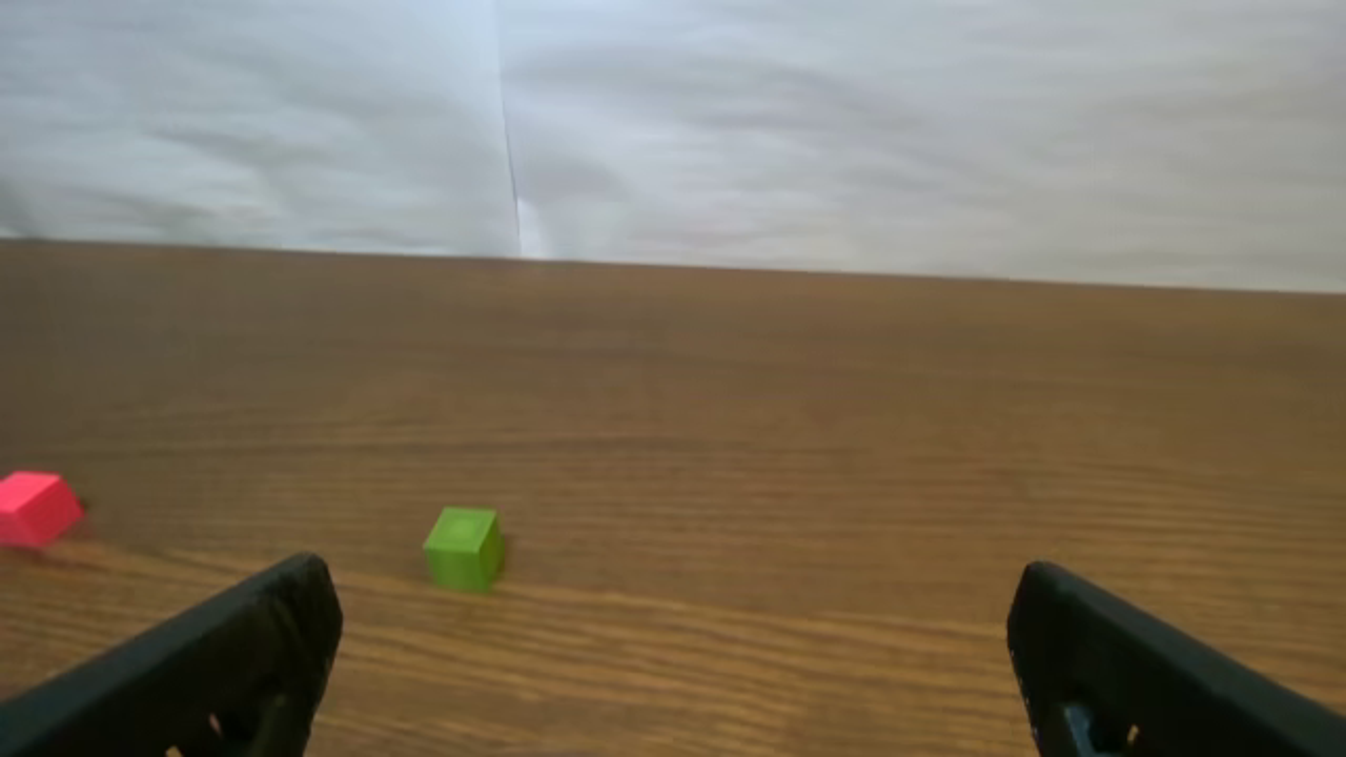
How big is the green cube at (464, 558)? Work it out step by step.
Actual span ≈ 3.7 cm
Endpoints: (464, 507), (464, 589)
Span in the image = 589 - 507 = 82 px
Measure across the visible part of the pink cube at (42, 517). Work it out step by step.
Actual span ≈ 3.8 cm
Endpoints: (42, 472), (42, 547)
Span in the image = 547 - 472 = 75 px
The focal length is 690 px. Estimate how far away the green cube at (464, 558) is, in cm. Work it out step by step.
Depth = focal length * actual span / span in the image = 690 * 3.7 / 82 = 31.1 cm
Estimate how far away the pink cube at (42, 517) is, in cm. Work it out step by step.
Depth = focal length * actual span / span in the image = 690 * 3.8 / 75 = 35.0 cm
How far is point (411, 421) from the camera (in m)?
0.440
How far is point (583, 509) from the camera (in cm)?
36.7
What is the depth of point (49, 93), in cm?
63.9
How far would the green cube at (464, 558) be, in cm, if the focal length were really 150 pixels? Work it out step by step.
Depth = focal length * actual span / span in the image = 150 * 3.7 / 82 = 6.8 cm
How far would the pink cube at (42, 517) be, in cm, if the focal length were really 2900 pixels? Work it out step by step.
Depth = focal length * actual span / span in the image = 2900 * 3.8 / 75 = 146.9 cm
